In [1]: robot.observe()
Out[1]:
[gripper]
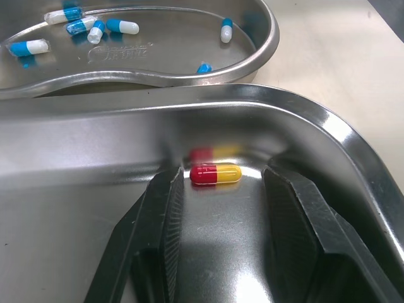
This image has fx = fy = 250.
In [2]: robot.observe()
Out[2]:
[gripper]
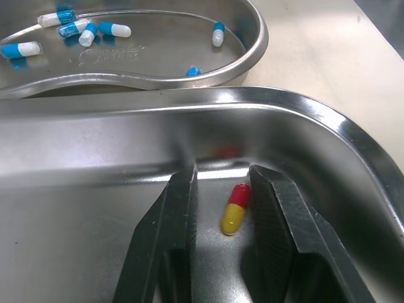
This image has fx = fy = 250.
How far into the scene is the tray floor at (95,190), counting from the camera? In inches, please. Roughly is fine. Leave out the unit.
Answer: 4
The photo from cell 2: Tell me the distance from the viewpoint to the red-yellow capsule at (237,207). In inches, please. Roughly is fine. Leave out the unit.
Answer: 4
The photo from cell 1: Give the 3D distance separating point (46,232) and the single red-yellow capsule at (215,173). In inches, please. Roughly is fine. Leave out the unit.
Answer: 3
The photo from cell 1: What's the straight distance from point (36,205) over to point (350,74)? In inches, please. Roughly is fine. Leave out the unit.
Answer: 7
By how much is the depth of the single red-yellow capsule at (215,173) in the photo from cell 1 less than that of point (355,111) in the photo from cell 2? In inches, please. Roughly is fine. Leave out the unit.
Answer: 1
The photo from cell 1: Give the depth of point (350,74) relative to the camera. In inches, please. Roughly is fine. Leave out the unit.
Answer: 6
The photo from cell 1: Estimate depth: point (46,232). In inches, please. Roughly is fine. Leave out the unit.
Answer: 4
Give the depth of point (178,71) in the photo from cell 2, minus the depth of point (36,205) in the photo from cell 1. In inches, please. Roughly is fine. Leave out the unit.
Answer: 2
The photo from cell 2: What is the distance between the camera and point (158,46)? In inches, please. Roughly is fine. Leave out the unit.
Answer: 6
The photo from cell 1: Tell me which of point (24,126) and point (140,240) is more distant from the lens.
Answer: point (24,126)
